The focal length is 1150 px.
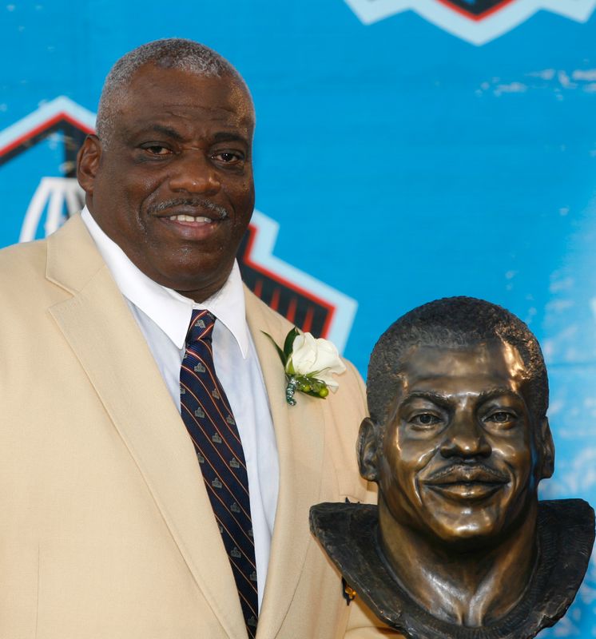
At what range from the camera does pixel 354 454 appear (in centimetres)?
314

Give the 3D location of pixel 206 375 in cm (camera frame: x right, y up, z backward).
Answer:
(-23, -14, -288)

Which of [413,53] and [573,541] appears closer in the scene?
[573,541]

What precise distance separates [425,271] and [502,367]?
1.55 meters

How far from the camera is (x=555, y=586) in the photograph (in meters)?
2.35

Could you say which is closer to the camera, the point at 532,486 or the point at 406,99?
the point at 532,486

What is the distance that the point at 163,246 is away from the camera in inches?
114

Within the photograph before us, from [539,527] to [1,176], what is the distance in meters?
2.17

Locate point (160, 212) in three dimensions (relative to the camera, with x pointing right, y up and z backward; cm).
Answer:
(-35, 27, -288)

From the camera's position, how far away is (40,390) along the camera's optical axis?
2.63 m

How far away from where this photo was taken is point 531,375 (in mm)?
2305

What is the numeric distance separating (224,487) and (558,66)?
6.25ft

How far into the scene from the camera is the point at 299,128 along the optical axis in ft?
12.5

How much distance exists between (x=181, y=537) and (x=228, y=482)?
224mm

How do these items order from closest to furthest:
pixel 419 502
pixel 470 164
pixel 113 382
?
1. pixel 419 502
2. pixel 113 382
3. pixel 470 164

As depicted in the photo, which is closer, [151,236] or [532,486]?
[532,486]

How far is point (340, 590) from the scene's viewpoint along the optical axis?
9.81 ft

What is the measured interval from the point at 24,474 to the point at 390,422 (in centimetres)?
83

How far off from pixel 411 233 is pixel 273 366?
36.8 inches

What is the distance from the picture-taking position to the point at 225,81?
9.72 ft

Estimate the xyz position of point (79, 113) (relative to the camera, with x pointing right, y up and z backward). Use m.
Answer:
(-0.72, 0.68, -3.77)

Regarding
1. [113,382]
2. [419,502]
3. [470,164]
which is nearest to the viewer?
[419,502]

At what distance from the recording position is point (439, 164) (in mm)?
3801
